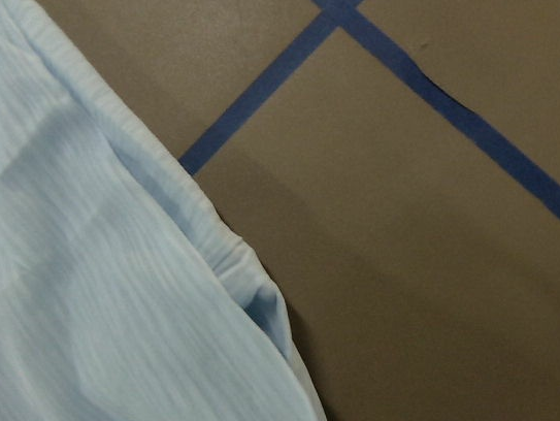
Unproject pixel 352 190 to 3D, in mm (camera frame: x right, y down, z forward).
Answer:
(30, -8, 199)

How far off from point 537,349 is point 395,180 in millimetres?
84

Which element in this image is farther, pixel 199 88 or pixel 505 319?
pixel 199 88

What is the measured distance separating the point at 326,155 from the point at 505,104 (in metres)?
0.07

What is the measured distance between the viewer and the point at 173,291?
194 millimetres

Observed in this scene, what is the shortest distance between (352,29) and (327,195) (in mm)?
73

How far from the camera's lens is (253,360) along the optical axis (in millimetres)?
183

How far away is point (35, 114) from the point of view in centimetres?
21.4

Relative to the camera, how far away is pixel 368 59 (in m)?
0.20

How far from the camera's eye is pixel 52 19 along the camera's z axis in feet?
0.75

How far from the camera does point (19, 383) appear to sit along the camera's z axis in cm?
20.4

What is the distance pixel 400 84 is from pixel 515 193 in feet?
0.21

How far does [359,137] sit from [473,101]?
0.157ft

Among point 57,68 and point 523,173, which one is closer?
point 523,173

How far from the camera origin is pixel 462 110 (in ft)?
0.64

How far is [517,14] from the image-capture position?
0.20 m

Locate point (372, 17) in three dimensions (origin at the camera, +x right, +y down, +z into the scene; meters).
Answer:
(0.040, -0.083, 0.205)

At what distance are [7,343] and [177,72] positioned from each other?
0.14 metres

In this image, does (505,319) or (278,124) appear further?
(278,124)

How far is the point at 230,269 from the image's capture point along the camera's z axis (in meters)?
0.19

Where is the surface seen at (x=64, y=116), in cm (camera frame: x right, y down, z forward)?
(-9.6, -4.2, 21.2)
